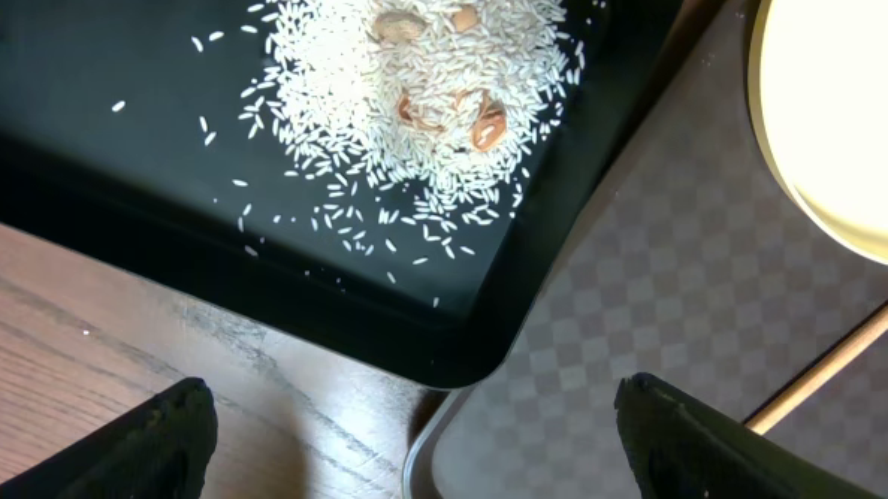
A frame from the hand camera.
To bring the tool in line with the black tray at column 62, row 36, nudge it left.
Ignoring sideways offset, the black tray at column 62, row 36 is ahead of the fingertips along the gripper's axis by 0.140 m.
